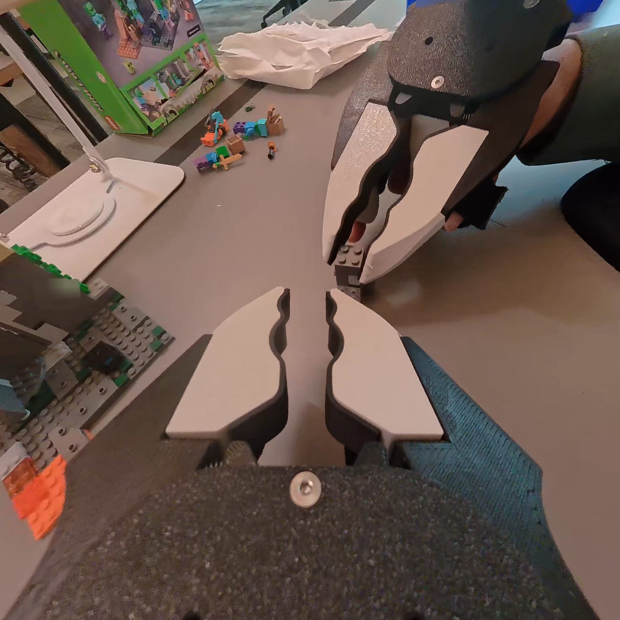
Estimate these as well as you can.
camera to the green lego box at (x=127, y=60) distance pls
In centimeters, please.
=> 33.7
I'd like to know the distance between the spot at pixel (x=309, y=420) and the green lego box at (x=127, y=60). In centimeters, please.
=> 49.0
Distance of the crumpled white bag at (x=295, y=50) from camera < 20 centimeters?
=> No
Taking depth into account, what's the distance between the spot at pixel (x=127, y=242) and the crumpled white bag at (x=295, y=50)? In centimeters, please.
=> 36.0
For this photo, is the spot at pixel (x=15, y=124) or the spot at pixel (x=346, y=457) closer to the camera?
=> spot at pixel (x=346, y=457)
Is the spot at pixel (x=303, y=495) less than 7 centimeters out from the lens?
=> Yes
